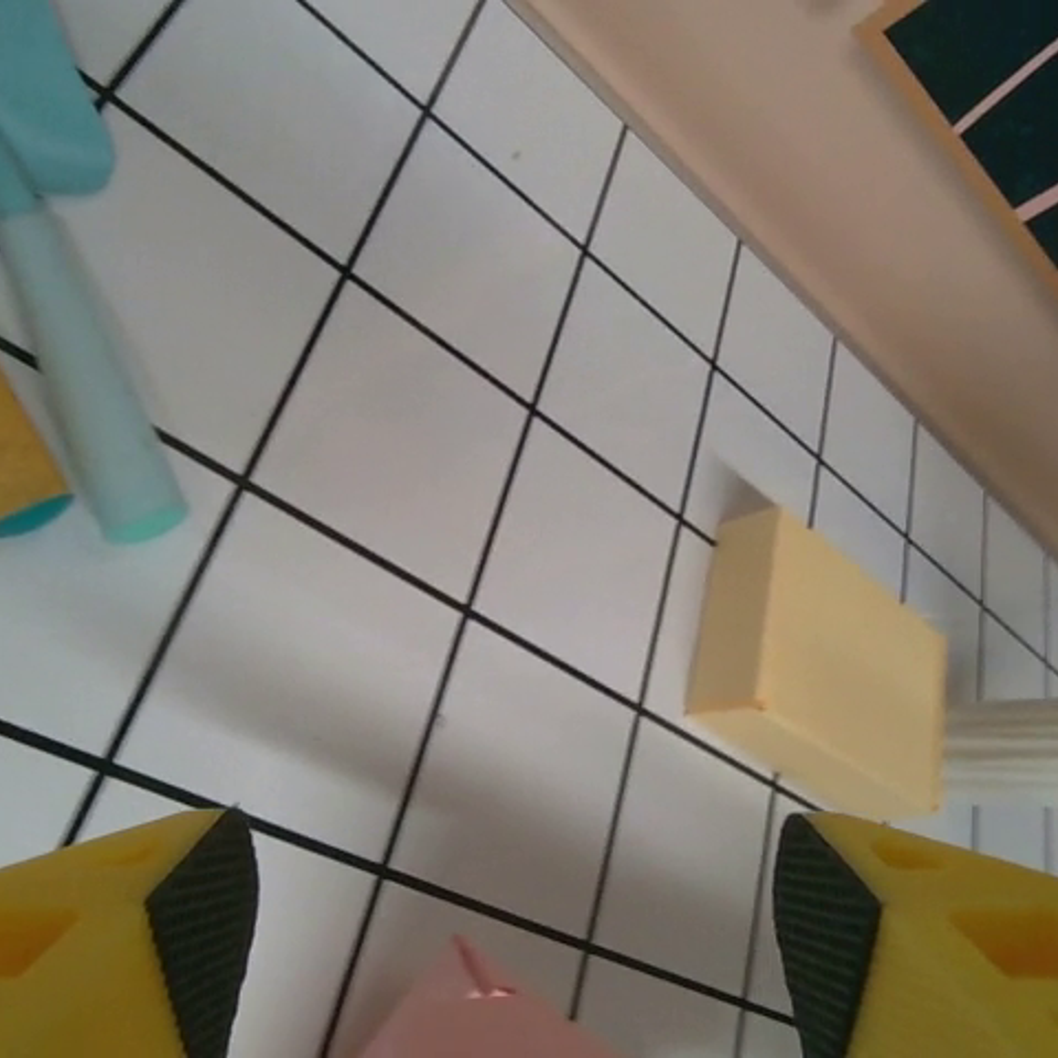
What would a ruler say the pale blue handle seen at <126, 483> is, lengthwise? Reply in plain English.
It's 104mm long.
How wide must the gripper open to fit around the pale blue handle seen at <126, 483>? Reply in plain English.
I'd put it at 21mm.
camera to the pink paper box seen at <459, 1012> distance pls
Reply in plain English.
It's roughly 290mm from the lens.
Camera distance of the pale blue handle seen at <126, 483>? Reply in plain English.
Its depth is about 248mm.
